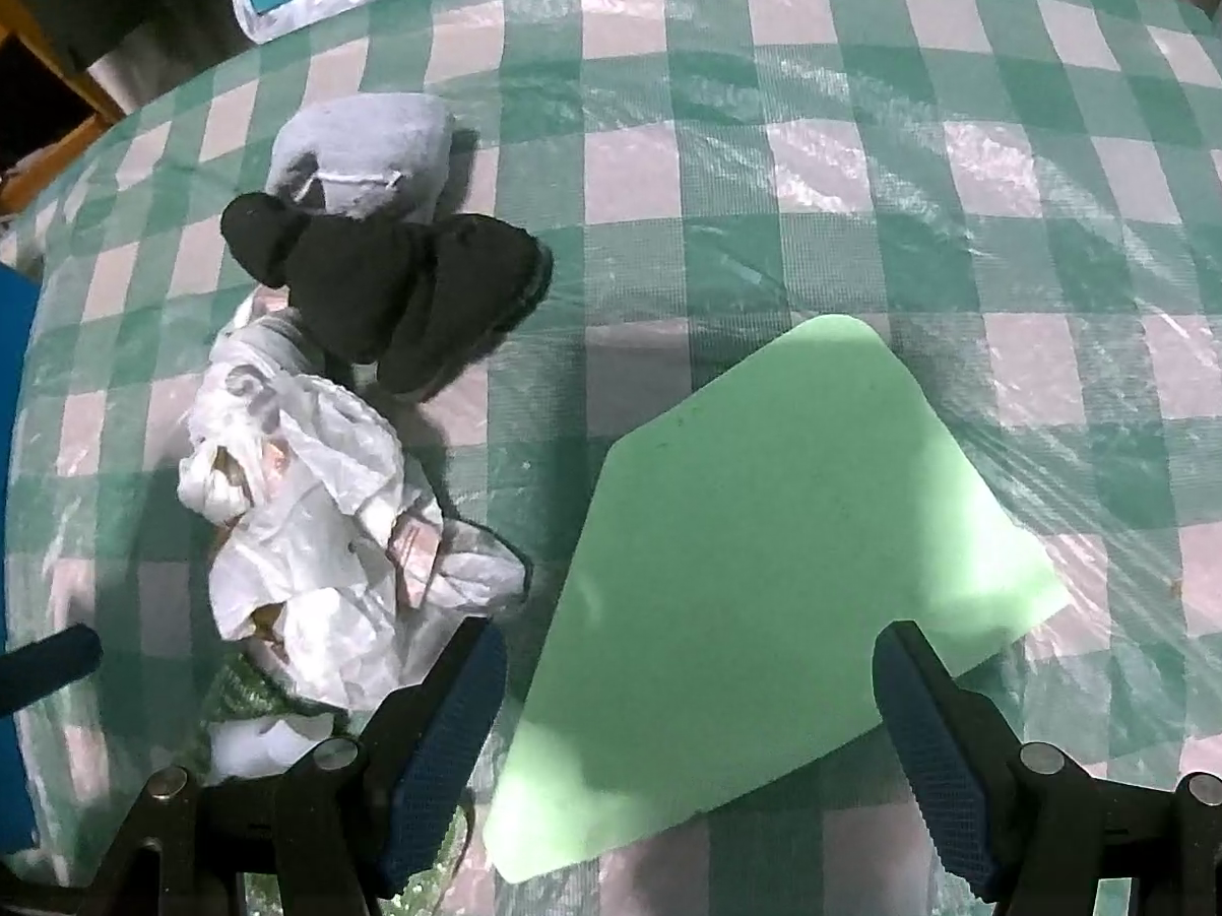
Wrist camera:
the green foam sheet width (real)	101 mm.
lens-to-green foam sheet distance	163 mm.
